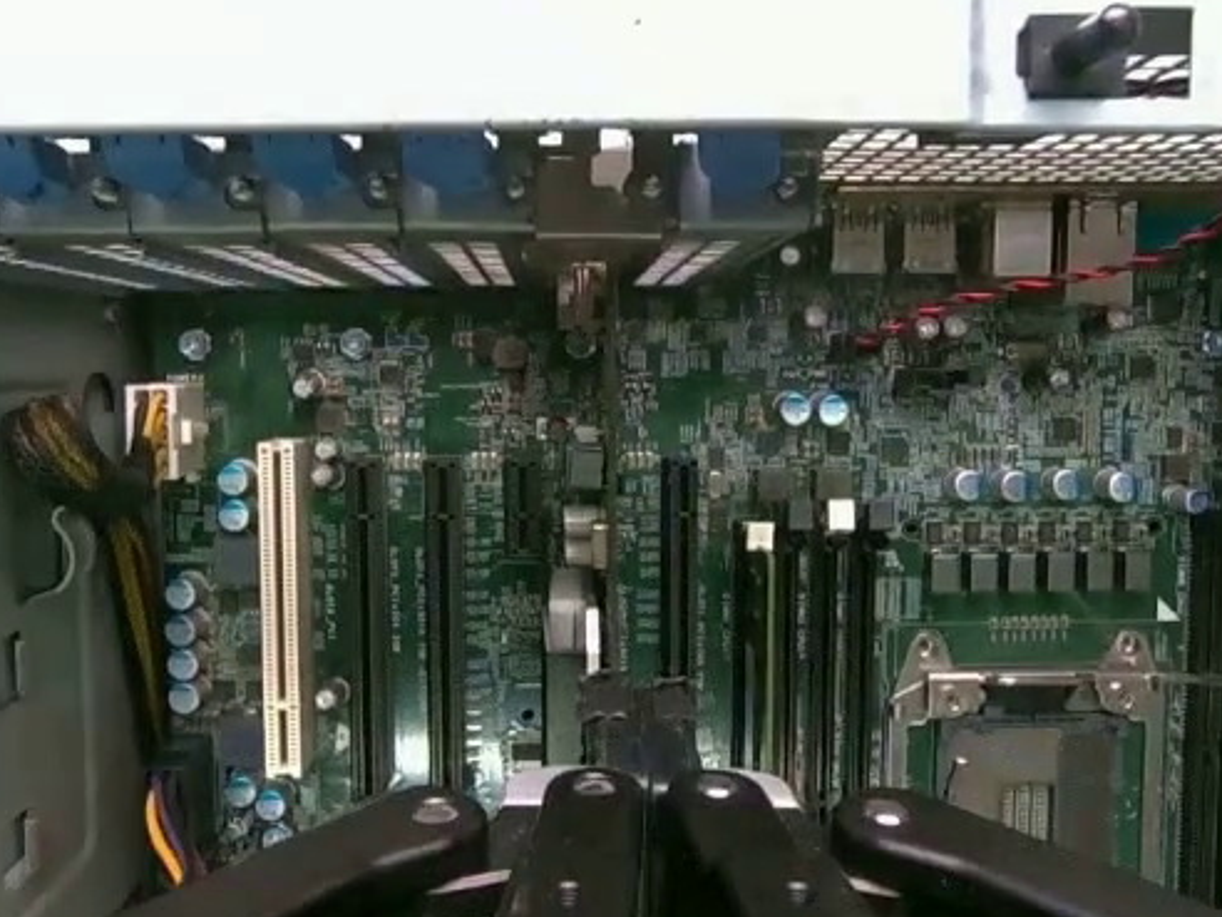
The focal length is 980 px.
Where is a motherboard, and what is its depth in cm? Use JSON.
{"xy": [805, 500], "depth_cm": 24.2}
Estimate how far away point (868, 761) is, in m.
0.258
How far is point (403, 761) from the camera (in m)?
0.255
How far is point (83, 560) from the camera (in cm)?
21.1
